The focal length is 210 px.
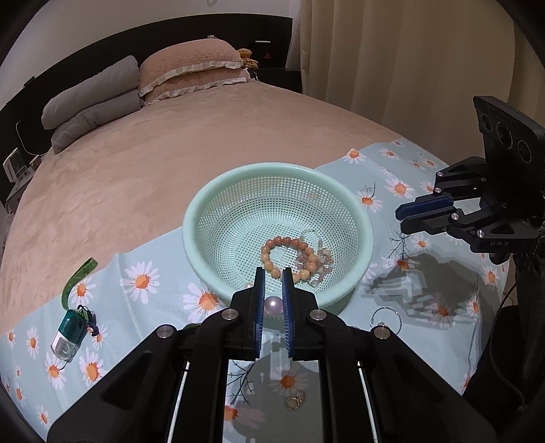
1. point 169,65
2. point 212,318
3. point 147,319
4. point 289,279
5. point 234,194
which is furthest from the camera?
point 169,65

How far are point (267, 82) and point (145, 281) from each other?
161.6cm

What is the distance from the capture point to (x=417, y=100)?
0.791 m

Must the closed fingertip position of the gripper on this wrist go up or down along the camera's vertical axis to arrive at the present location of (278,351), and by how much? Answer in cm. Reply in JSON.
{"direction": "down", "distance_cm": 10.3}

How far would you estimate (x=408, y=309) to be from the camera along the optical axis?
0.219 m

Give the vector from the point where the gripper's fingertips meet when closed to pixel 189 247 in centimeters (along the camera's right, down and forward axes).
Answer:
(-7.8, -1.1, 5.8)

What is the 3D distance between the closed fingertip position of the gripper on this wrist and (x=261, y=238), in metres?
0.167

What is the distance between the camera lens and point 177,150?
0.472 metres

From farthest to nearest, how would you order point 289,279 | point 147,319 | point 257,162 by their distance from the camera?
1. point 257,162
2. point 147,319
3. point 289,279

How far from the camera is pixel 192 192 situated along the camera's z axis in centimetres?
35.6

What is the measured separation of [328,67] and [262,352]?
1656 mm

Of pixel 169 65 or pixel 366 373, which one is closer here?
pixel 366 373

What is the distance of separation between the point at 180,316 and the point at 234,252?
0.112m

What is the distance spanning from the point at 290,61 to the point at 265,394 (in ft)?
6.759

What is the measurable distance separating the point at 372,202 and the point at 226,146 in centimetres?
35.0

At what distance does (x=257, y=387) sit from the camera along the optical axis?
16.4 centimetres

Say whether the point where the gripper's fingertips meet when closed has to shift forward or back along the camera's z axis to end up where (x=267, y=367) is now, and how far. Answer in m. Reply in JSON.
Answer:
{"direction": "forward", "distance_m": 0.050}

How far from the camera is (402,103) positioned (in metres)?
0.888

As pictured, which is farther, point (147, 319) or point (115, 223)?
point (115, 223)

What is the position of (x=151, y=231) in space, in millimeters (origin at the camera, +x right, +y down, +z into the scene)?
(-187, 15, 288)

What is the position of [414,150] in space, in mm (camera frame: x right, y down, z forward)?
(481, -239, 560)

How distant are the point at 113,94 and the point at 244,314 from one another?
1.270 metres

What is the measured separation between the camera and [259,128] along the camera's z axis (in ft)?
1.810

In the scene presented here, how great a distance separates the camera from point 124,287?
0.702ft

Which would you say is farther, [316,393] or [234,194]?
[234,194]

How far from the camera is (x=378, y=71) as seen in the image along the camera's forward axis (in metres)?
0.905

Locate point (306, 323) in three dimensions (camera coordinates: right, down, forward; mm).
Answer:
(14, 41, 77)
